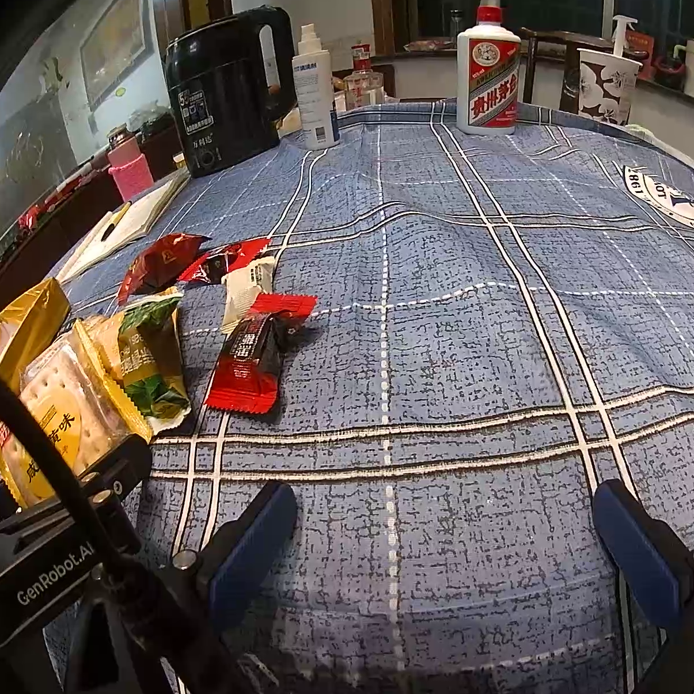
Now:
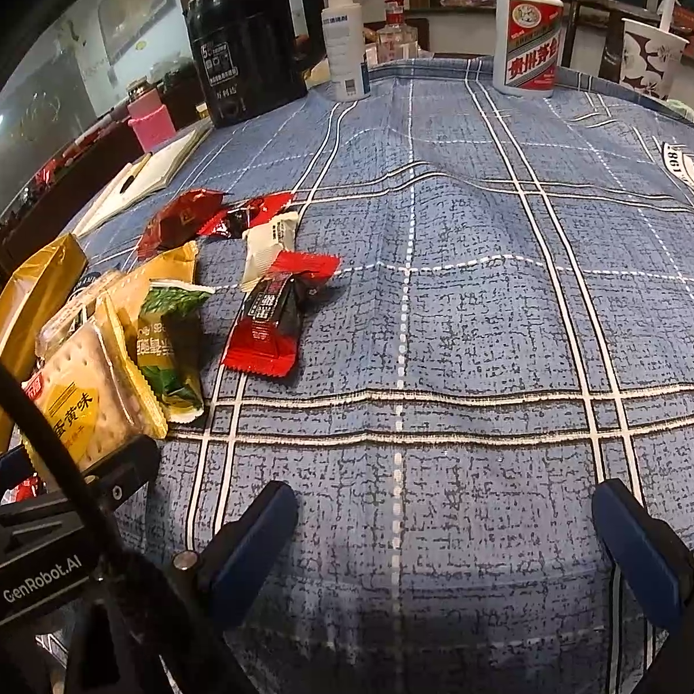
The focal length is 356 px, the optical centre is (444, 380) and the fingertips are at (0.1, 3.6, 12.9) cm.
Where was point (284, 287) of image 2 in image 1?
[264, 326]
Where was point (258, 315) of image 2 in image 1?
[239, 353]
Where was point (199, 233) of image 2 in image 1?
[179, 279]
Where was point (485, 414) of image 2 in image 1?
[472, 437]
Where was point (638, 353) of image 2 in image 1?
[619, 361]
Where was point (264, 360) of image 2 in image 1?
[246, 398]
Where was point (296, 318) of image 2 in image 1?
[276, 357]
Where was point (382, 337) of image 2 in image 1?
[364, 377]
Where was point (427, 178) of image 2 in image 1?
[397, 218]
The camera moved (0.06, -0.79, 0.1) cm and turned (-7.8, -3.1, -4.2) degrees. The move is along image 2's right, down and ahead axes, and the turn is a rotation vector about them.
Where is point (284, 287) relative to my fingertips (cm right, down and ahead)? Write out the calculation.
Match in image 1: (264, 326)
Lens distortion: too large to triangulate
Depth ≈ 12.8 cm
Right of the camera ≈ -6.3 cm
Down from the camera ≈ -3.7 cm
From the fingertips = (right, down, depth) - fingertips = (-6.3, -3.7, 12.8) - (0.1, 3.6, 12.9) = (-6.4, -7.3, -0.1) cm
If I closed now, would that point be between the fingertips? no
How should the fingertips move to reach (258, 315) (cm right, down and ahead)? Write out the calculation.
Match in image 1: (239, 353)
Lens distortion: too large to triangulate
Depth ≈ 12.4 cm
Right of the camera ≈ -7.2 cm
Down from the camera ≈ -2.5 cm
From the fingertips = (right, down, depth) - fingertips = (-7.2, -2.5, 12.4) - (0.1, 3.6, 12.9) = (-7.3, -6.1, -0.5) cm
If I closed now, would that point be between the fingertips? no
